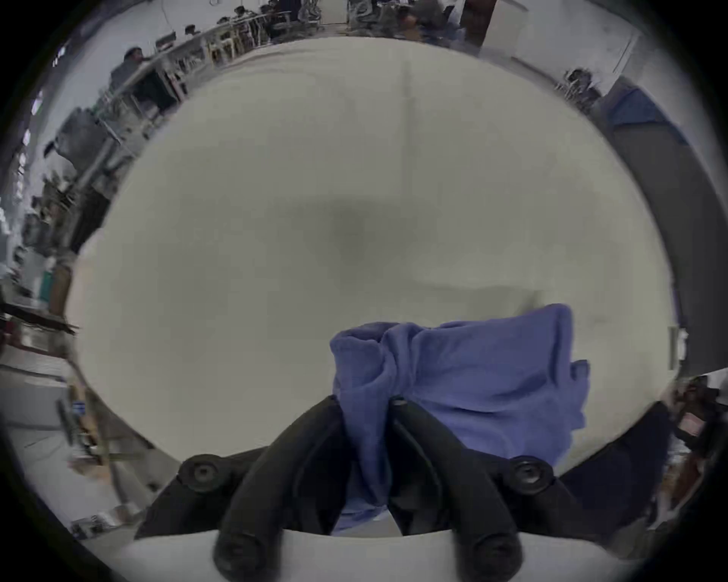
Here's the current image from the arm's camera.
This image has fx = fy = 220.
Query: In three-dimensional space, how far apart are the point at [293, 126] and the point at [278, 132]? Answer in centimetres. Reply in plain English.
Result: The point at [278, 132] lies at a distance from the point at [293, 126] of about 2.7 centimetres.
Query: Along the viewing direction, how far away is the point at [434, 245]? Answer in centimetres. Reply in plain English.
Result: In camera coordinates, the point at [434, 245] has a depth of 29.3 centimetres.
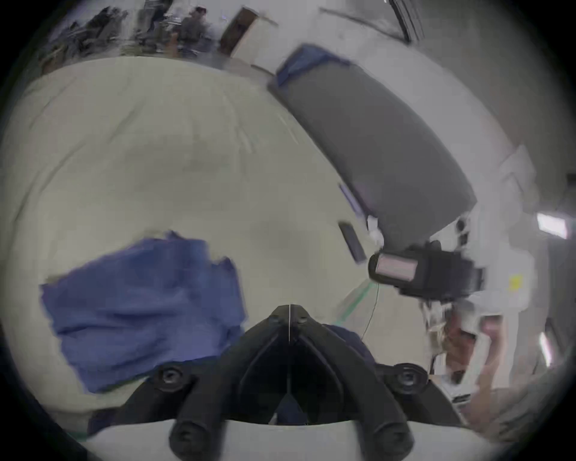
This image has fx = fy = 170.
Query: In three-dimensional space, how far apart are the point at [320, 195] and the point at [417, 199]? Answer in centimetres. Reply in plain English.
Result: The point at [417, 199] lies at a distance from the point at [320, 195] of about 42.9 centimetres.
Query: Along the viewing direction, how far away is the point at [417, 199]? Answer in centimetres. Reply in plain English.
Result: In camera coordinates, the point at [417, 199] has a depth of 57.3 centimetres.
